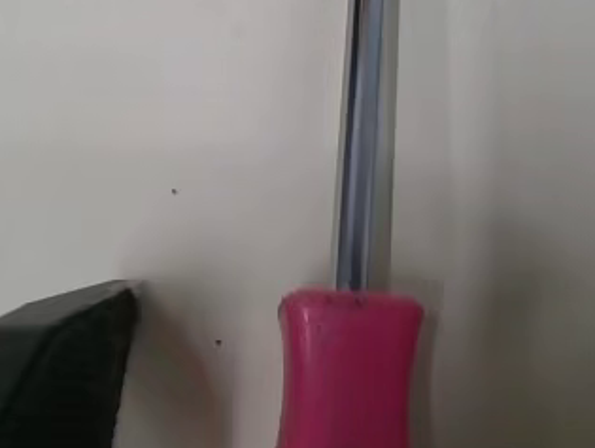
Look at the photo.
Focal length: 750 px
sensor-to-spot at pixel [193, 116] distance: 4 inches.
the spot at pixel [278, 104] depth value: 4 inches.
distance from camera to the spot at pixel [218, 233]: 4 inches.
distance from the spot at pixel [556, 222] to the spot at pixel [80, 80]: 3 inches.
measured depth of the spot at pixel [80, 80]: 4 inches.
estimated depth of the spot at pixel [556, 222]: 4 inches.
